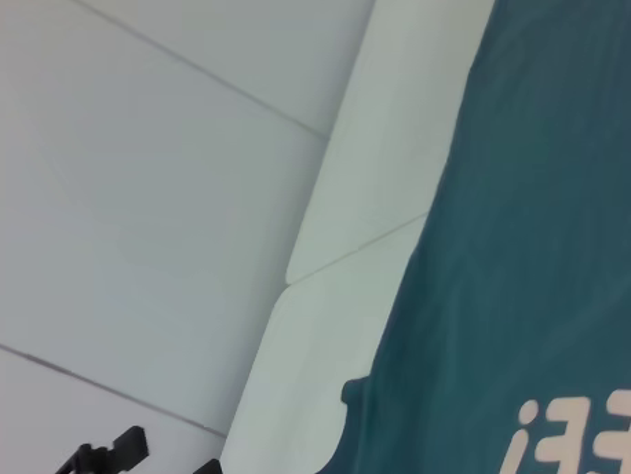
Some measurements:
i need the depth for the surface at (121,139)
(a) 91.4 cm
(b) 39.5 cm
(c) 60.1 cm
Answer: (a)
is the camera less than 200 cm away from the surface at (369,159)
(a) Yes
(b) No
Answer: (a)
How far away from the viewer does the surface at (525,131) sit?
(a) 12.8 cm
(b) 35.2 cm
(c) 21.2 cm
(d) 58.4 cm
Answer: (d)
the depth at the surface at (307,201)?
(a) 206.2 cm
(b) 99.9 cm
Answer: (b)
What's the as-the-crow-flies distance from the surface at (525,131) to the surface at (157,416)?
(a) 49.9 cm
(b) 32.1 cm
Answer: (a)
